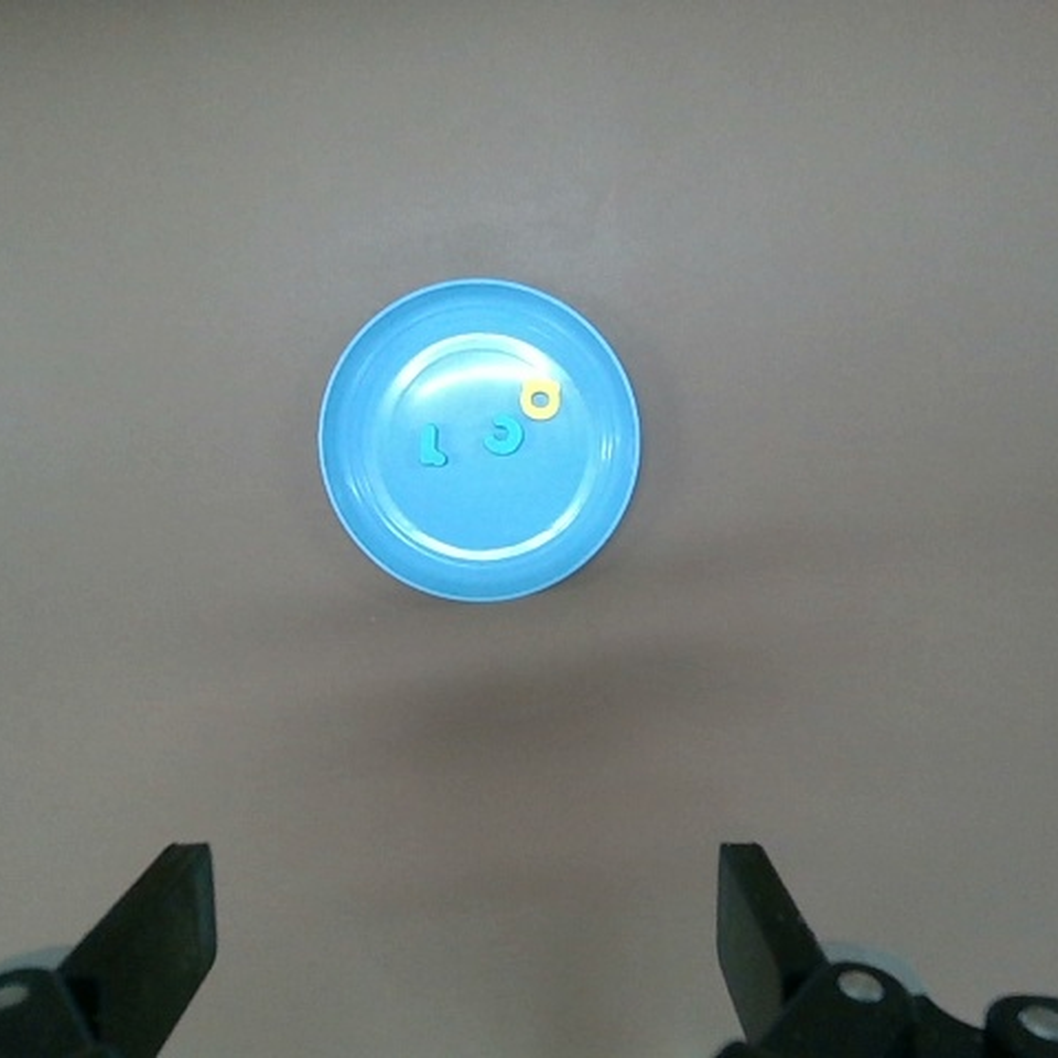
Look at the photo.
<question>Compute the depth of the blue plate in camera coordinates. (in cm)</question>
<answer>54.0 cm.</answer>
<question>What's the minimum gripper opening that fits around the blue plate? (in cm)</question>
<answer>19.6 cm.</answer>
